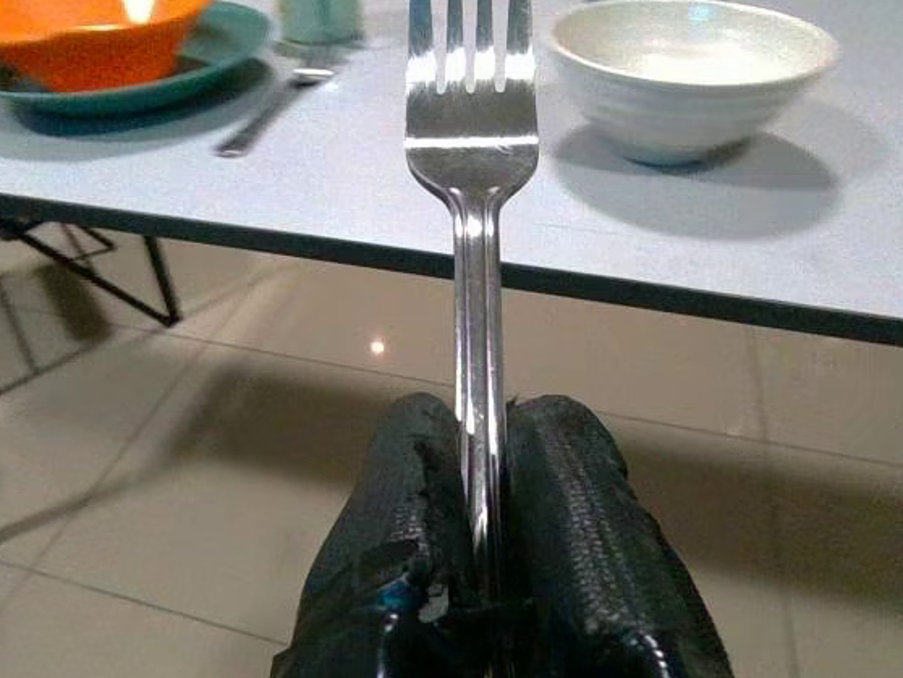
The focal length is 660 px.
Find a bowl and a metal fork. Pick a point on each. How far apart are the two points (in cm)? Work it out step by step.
Bowl: at (657, 89), depth ≈ 30.6 cm
Metal fork: at (470, 143), depth ≈ 12.1 cm
Offset in the image plane ≈ 13.4 cm
Depth offset = 30.6 − 12.1 = 18.5 cm
Distance = √(offset in the image plane² + depth offset²) = √(13.4² + 18.5²) = 22.8 cm
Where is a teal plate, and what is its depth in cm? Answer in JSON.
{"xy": [228, 33], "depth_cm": 48.0}
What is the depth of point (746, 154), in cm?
37.1
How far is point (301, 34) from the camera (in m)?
0.521
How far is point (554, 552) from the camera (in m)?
0.064
